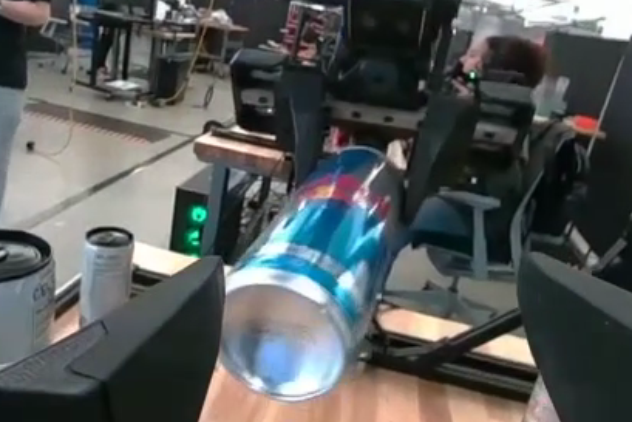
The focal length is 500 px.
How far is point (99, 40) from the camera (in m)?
5.642
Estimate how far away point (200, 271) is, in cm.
9.6
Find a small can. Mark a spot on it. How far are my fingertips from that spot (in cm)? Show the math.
Where the fingertips would meet: at (369, 281), depth ≈ 11.0 cm
Small can: at (107, 271), depth ≈ 58.6 cm
Ahead = object depth - fingertip depth = 58.6 - 11.0 = 47.6 cm
Right of the fingertips ≈ -26.4 cm
Down from the fingertips ≈ 7.2 cm
Straight-line distance = √(ahead² + right² + down²) = √(47.6² + (-26.4)² + 7.2²) = 54.9 cm
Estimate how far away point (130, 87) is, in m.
5.747
